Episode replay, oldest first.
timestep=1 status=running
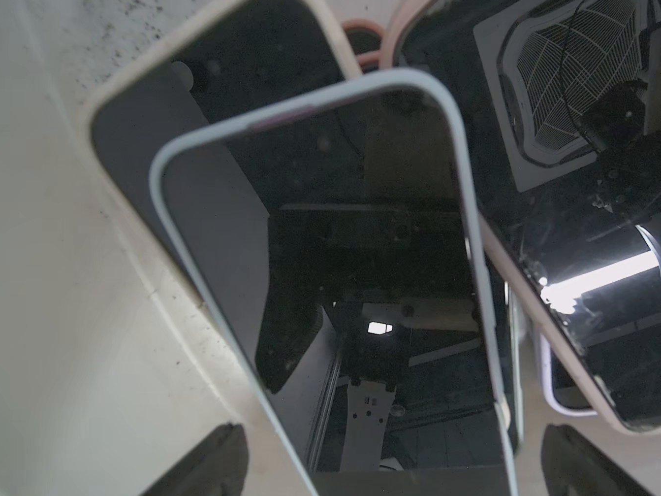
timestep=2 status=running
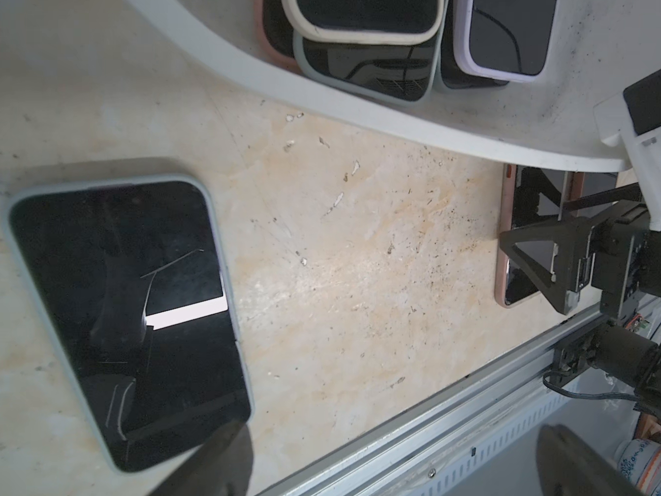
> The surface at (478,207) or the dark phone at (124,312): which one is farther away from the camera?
The surface at (478,207)
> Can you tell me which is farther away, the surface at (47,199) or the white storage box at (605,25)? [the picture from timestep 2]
The white storage box at (605,25)
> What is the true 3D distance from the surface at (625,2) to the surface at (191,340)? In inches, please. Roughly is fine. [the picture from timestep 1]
7 inches
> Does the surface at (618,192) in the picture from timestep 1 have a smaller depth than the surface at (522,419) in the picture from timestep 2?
Yep
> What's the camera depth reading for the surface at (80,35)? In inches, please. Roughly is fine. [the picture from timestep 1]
5 inches
